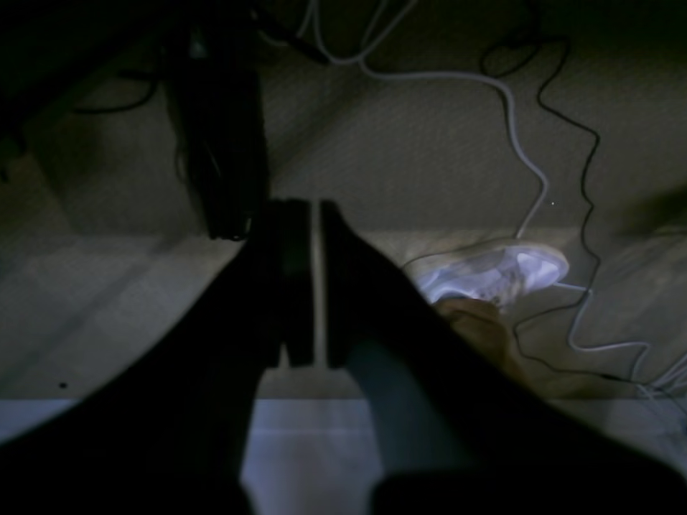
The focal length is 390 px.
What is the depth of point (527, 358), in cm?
105.5
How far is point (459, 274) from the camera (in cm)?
76.7
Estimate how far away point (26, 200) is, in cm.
71.7
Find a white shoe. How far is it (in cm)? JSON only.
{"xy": [492, 271], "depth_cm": 75.5}
